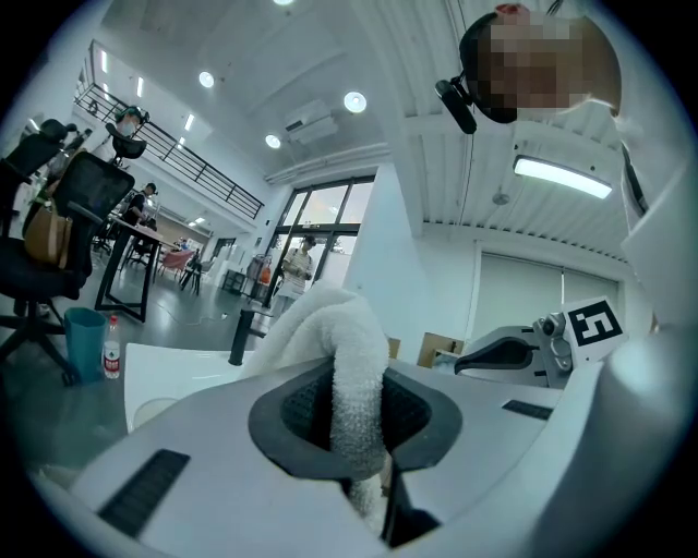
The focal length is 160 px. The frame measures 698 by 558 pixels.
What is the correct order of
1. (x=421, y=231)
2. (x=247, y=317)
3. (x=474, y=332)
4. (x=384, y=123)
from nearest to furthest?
1. (x=247, y=317)
2. (x=384, y=123)
3. (x=474, y=332)
4. (x=421, y=231)

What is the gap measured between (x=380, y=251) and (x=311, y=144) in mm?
4680

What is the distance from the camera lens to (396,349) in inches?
108.12

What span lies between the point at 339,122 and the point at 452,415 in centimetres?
589.3

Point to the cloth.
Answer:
(354, 364)

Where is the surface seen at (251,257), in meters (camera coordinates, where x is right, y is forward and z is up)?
(-3.591, 5.465, 0.660)

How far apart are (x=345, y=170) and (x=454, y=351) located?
5521 millimetres

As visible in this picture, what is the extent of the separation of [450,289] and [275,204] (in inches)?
256.49

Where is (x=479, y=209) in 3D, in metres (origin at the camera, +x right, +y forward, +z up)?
(2.168, 2.245, 1.112)

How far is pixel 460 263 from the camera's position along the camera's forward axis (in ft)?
8.94

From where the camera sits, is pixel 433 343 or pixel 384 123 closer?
pixel 384 123

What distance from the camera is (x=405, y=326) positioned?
2848 mm

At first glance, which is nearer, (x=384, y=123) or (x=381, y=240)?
(x=384, y=123)

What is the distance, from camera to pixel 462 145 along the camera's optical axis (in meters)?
1.40

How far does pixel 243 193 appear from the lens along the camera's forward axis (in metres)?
5.47

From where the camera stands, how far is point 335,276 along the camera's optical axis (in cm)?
408.7

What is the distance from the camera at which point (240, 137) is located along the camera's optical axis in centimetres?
433.1

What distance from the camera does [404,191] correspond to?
7.107 feet
